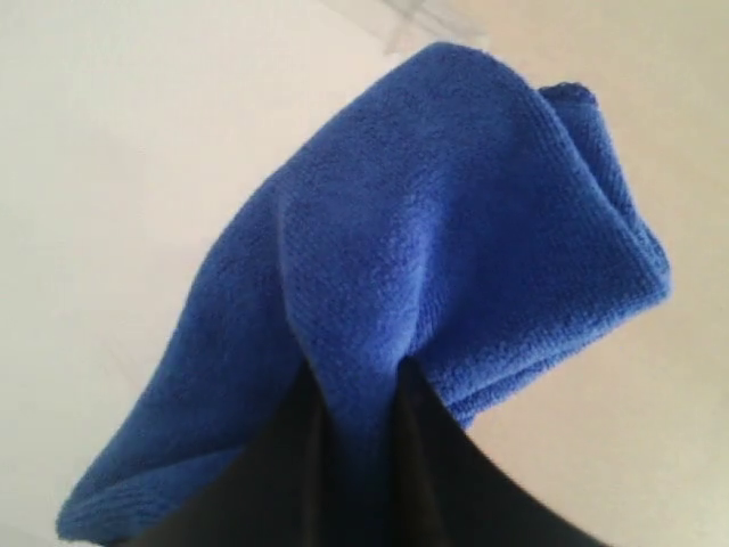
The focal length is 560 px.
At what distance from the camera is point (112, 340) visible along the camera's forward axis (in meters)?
0.219

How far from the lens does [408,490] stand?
8.4cm

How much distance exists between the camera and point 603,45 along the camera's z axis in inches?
11.14

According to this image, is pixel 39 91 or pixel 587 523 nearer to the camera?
pixel 39 91

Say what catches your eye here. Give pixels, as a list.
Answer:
- blue cloth (411,285)

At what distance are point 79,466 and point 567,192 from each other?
7.97 inches

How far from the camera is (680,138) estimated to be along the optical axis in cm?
29.5

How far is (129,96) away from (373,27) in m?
0.106

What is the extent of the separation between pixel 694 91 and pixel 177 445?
0.307 metres

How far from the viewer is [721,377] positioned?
30.0 centimetres

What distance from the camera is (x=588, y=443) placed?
0.278 m

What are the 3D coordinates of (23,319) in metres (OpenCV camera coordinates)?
(-0.126, 0.026, 0.211)

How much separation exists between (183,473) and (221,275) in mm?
40

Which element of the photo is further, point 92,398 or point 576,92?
point 92,398

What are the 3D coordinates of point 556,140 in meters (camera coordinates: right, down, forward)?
(0.042, -0.024, 0.122)

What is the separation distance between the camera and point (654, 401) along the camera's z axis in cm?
28.9

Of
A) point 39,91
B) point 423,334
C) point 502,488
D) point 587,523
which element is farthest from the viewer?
point 587,523

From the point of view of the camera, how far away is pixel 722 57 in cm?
30.4
